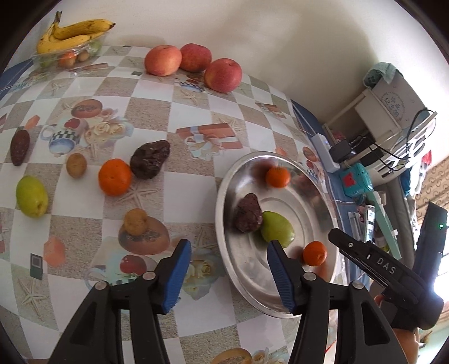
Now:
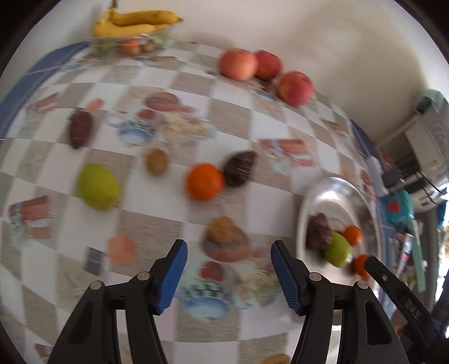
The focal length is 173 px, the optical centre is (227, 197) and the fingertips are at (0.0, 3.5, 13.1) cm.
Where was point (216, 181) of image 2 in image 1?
[124, 174]
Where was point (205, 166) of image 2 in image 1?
[111, 161]
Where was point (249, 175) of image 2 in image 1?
[162, 165]
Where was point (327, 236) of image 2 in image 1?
[256, 216]
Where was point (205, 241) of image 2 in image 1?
[122, 235]
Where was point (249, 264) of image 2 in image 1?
[169, 254]
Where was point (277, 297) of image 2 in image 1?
[210, 288]
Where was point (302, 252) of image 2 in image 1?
[222, 236]
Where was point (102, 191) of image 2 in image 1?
[32, 199]
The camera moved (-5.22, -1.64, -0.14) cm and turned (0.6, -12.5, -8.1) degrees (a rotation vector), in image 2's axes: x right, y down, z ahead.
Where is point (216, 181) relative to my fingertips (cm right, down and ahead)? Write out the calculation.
Match in image 1: (124, 174)
Lens distortion: too large to triangulate
Estimated depth ≈ 16.1 cm
Right of the camera = (x - centre x) × depth / focal length = (216 - 227) × 16.1 / 173 = -1.0 cm
Down from the camera = (y - centre y) × depth / focal length = (181 - 197) × 16.1 / 173 = -1.5 cm
From the fingertips = (right, down, depth) - fingertips = (-1.0, -1.5, 16.1) - (0.0, 3.5, 13.1) = (-1.0, -5.0, 3.0) cm
Is that point where the fingertips would close? no
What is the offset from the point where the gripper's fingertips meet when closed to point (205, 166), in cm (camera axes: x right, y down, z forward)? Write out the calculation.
Match in image 1: (111, 161)
Lens distortion: too large to triangulate
Estimated depth ≈ 16.0 cm
Right of the camera = (x - centre x) × depth / focal length = (205 - 227) × 16.0 / 173 = -2.0 cm
Down from the camera = (y - centre y) × depth / focal length = (166 - 197) × 16.0 / 173 = -2.9 cm
From the fingertips = (right, down, depth) - fingertips = (-2.0, -2.9, 16.0) - (0.0, 3.5, 13.1) = (-2.0, -6.4, 2.9) cm
Is that point where the fingertips would close? no
